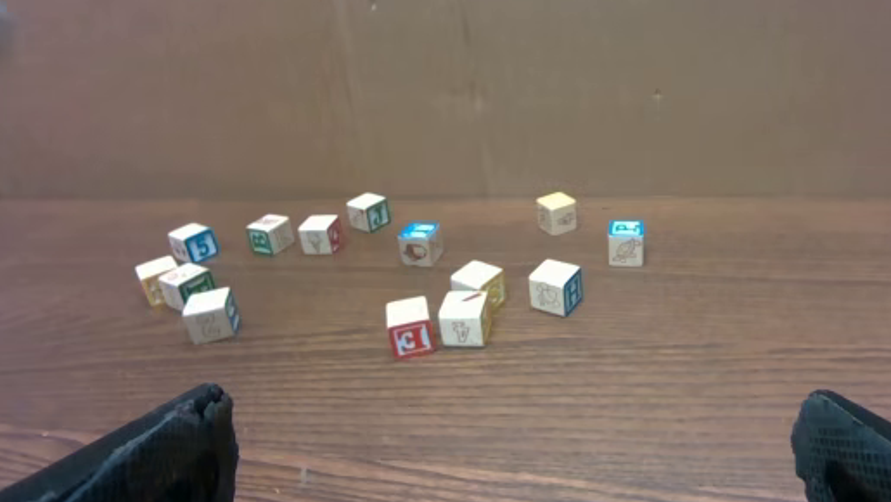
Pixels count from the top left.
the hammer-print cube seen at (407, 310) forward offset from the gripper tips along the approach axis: 26.4 centimeters
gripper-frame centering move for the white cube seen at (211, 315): 24.6 centimeters left, 18.1 centimeters down
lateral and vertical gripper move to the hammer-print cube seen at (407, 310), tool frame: 8.8 centimeters left, 16.1 centimeters down
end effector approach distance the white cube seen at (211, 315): 28.4 centimeters
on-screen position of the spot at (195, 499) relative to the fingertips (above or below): below
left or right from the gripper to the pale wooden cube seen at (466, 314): left
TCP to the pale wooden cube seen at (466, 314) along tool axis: 25.9 centimeters
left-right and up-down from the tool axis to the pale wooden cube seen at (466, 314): 4.5 centimeters left, 16.0 centimeters down
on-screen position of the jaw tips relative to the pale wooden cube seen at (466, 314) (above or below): below
